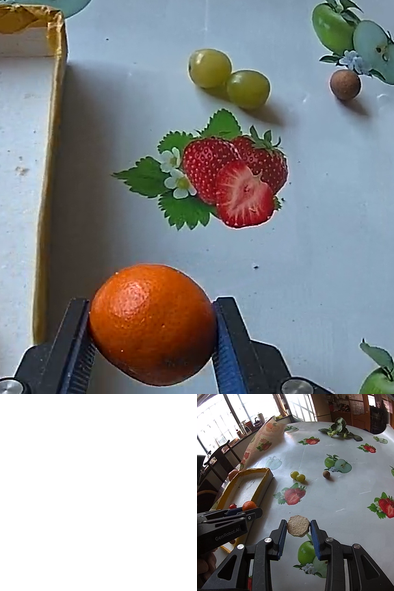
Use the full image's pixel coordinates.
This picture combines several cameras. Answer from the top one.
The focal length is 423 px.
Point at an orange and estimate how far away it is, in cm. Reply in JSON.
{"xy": [152, 334], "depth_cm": 10.1}
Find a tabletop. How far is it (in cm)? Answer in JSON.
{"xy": [343, 232], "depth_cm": 21.7}
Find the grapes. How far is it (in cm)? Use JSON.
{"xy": [234, 83], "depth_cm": 23.7}
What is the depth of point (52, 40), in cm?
21.7
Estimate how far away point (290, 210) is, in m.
0.22
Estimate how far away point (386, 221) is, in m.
0.22
